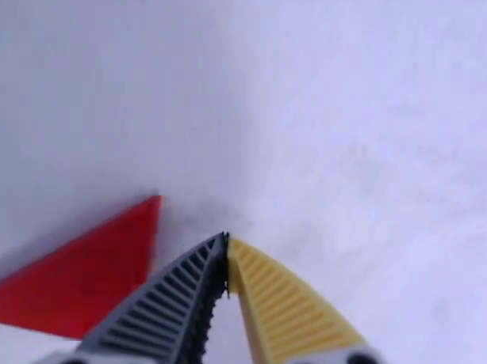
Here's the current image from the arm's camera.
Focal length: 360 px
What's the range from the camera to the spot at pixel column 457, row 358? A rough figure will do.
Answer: 147mm
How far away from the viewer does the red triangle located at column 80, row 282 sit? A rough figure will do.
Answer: 132mm
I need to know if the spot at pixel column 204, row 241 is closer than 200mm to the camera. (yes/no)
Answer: yes
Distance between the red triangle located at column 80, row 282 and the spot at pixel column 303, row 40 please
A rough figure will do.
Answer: 113mm
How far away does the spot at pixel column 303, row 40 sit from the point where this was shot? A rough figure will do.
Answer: 104mm
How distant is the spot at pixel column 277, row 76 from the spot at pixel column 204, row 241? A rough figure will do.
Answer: 58mm
